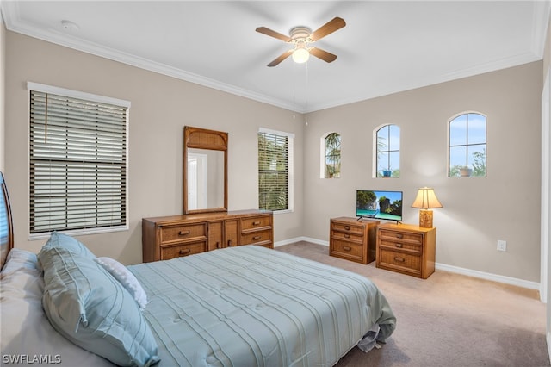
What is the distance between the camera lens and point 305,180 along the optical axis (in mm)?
5805

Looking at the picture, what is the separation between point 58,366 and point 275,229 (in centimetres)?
449

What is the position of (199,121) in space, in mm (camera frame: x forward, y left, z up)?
(4117, 1160, 950)

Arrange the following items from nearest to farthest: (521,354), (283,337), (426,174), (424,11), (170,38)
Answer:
(283,337), (521,354), (424,11), (170,38), (426,174)

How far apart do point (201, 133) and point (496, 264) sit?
442 cm

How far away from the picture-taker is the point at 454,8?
2408 mm

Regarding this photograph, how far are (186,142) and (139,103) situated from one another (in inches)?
30.4

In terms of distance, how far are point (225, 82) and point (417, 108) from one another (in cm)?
301

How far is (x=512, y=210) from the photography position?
3.39 metres

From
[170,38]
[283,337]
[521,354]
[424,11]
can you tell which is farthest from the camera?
[170,38]

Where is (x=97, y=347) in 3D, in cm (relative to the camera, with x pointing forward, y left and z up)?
(92, 60, -56)

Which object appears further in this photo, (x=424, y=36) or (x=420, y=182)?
(x=420, y=182)

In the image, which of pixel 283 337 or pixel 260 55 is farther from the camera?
pixel 260 55

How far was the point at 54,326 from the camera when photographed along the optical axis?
90 cm

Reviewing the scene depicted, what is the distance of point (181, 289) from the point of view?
1.71m

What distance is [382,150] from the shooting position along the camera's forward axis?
4.73 meters

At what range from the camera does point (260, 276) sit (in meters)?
1.96

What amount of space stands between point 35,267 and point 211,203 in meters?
2.87

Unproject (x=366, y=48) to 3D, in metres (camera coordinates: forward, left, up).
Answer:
(3.13, -1.05, 1.56)

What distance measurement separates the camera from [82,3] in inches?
93.7

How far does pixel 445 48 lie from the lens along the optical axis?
10.3 feet

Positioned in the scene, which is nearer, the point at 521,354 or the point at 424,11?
the point at 521,354

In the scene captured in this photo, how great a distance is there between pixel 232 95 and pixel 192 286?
3.51m
